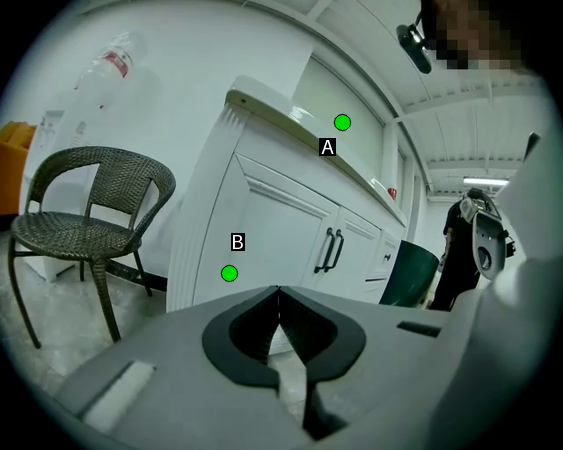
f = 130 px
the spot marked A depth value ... 1172 mm
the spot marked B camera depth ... 237 mm
